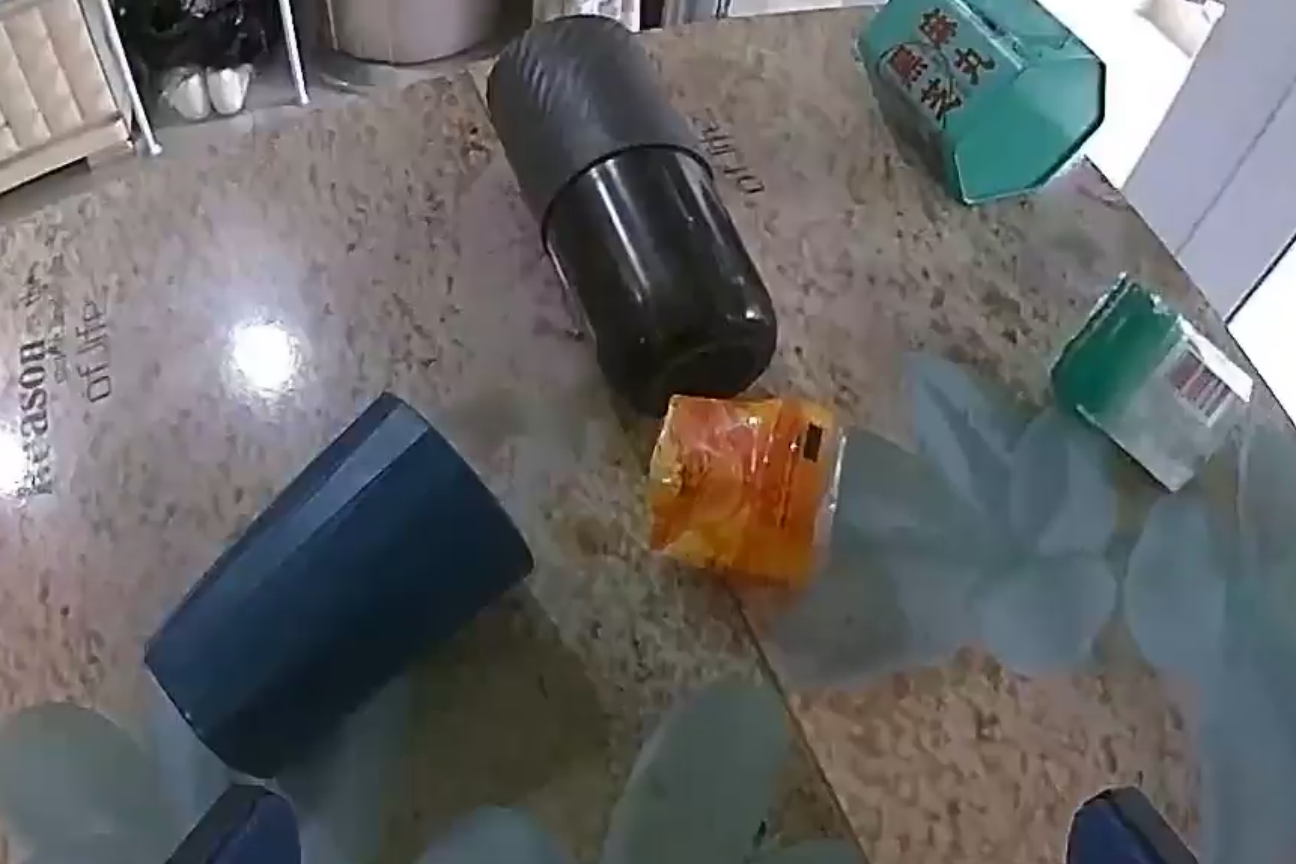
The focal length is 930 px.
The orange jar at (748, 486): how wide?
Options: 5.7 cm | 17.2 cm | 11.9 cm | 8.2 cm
5.7 cm

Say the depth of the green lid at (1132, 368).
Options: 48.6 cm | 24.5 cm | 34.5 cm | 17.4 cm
34.5 cm

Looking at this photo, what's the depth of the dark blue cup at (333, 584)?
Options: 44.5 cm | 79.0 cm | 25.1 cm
25.1 cm

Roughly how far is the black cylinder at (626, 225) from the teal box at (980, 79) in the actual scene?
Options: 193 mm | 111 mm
193 mm

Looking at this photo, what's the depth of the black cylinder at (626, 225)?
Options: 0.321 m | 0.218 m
0.321 m

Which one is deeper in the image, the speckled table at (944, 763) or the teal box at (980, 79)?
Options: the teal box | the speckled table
the teal box

